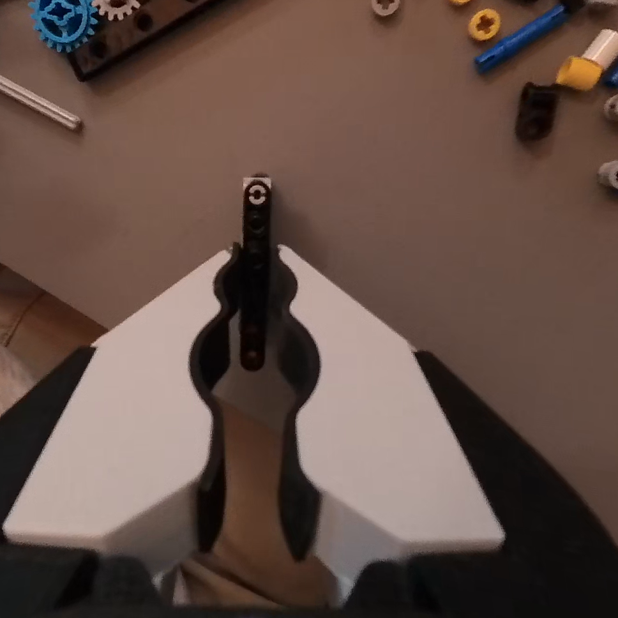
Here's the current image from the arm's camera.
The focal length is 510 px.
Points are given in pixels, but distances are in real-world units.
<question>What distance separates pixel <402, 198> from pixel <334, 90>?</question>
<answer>The real-world distance between pixel <402, 198> and pixel <334, 90> is approximately 3.9 centimeters.</answer>
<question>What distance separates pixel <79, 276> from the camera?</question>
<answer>From the lens, pixel <79, 276> is about 17.9 centimeters away.</answer>
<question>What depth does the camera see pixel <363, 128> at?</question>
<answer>Pixel <363, 128> lies at roughly 15.9 centimeters from the camera.</answer>
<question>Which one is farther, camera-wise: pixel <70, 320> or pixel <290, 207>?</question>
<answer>Of pixel <70, 320> and pixel <290, 207>, the more remote from the camera is pixel <70, 320>.</answer>
